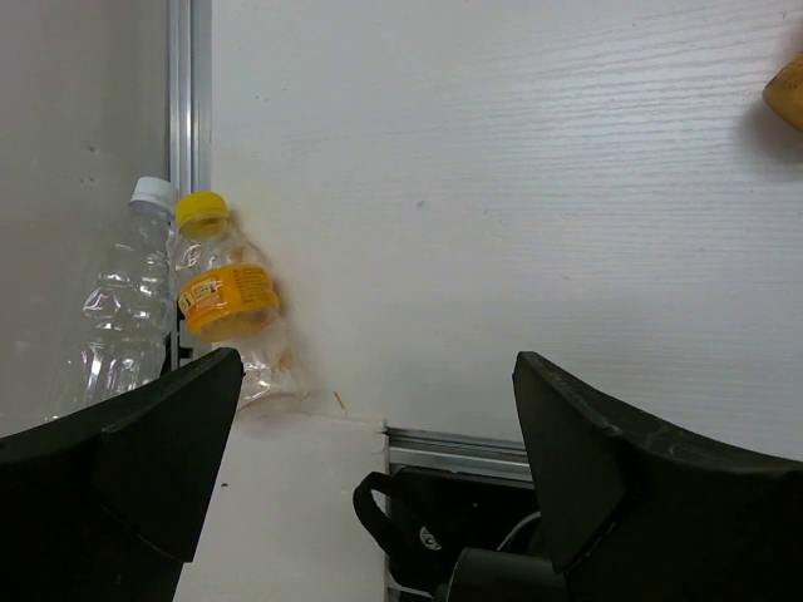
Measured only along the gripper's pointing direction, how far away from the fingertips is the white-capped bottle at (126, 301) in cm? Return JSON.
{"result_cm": 16.4}
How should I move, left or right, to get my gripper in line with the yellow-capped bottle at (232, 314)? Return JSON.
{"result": "left"}
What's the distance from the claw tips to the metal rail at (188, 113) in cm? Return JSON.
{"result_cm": 32.2}
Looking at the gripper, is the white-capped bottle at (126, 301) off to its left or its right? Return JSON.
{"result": "left"}
